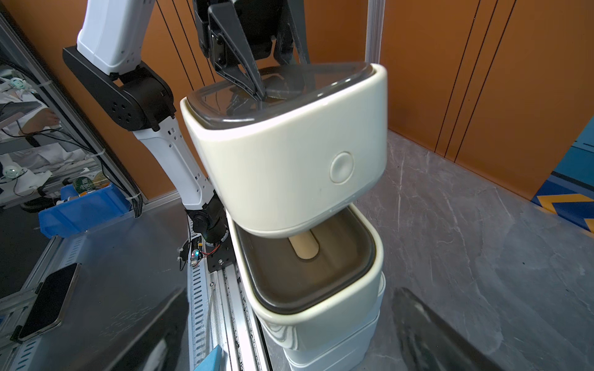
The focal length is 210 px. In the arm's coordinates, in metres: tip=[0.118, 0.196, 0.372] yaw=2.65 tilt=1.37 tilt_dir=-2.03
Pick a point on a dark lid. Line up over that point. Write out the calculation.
Dark lid: pixel (291, 282)
Spot straight below the gripper: below the picture
Gap right in the picture ≈ -0.009 m
Gap up in the picture ≈ 0.036 m
Picture right, in the arm's axes = (cos(yaw), sin(yaw)) = (cos(2.65), sin(2.65)) = (-0.882, 0.472)
Picture up, in the arm's axes = (-sin(yaw), cos(yaw)) = (-0.472, -0.882)
Move = gap right · picture right + gap up · picture up = -0.009 · (-0.882, 0.472) + 0.036 · (-0.472, -0.882) = (-0.009, -0.036) m
New position = tip + move = (0.118, 0.196) + (-0.009, -0.036) = (0.109, 0.160) m
Distance to move = √((-0.009)² + (-0.036)²) = 0.037 m
Lined up before the move (within 0.02 m)? 0.037 ≥ 0.02, so no
